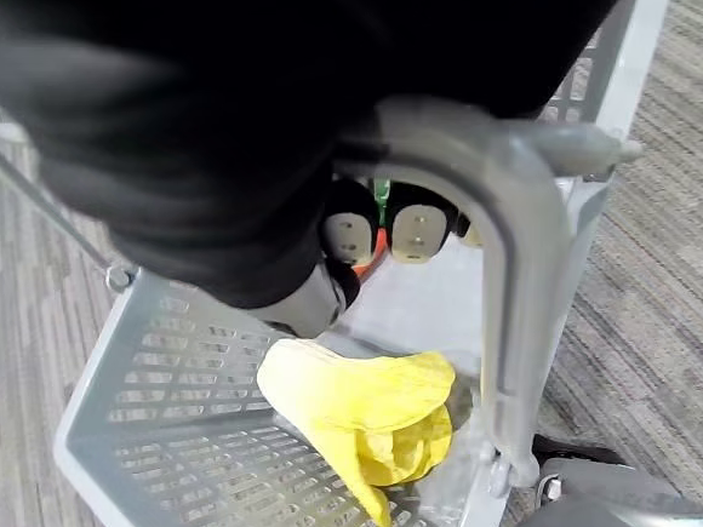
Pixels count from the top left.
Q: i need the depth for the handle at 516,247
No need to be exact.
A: 3 inches.
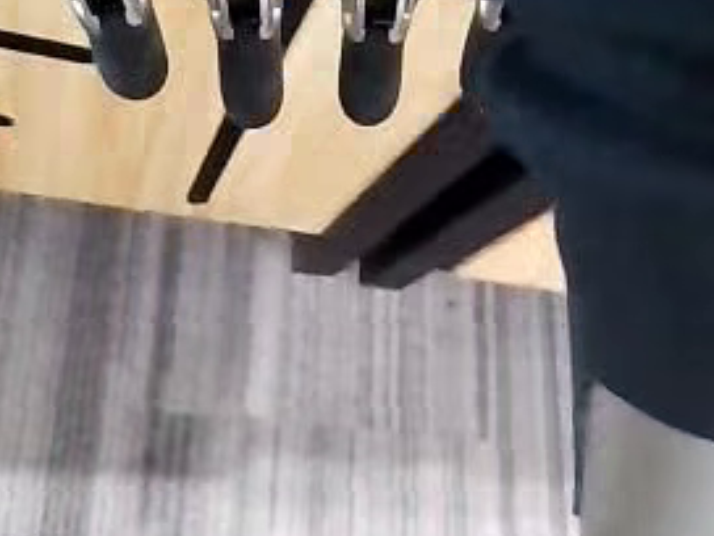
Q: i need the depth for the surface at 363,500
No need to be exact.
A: 25 inches.
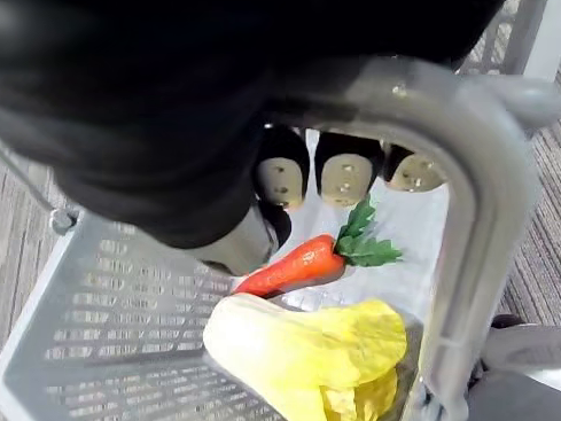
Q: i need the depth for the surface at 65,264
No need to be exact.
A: 10 inches.
